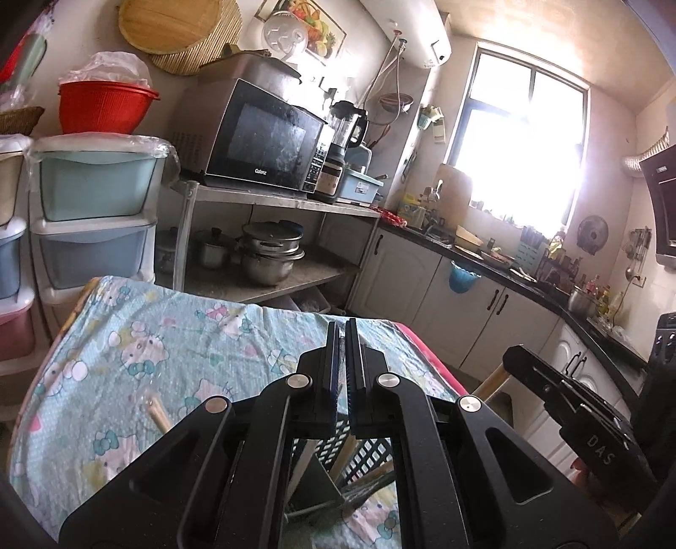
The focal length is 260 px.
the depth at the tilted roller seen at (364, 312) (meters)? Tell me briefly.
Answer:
I don't see a tilted roller.
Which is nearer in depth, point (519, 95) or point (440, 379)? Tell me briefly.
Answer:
Pretty sure it's point (440, 379).
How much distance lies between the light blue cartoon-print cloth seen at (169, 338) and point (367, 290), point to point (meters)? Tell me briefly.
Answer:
Roughly 1.35 m in a straight line.
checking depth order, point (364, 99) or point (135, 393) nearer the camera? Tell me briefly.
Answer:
That would be point (135, 393).
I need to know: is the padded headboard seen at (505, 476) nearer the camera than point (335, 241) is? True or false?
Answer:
I can't find the padded headboard in this picture.
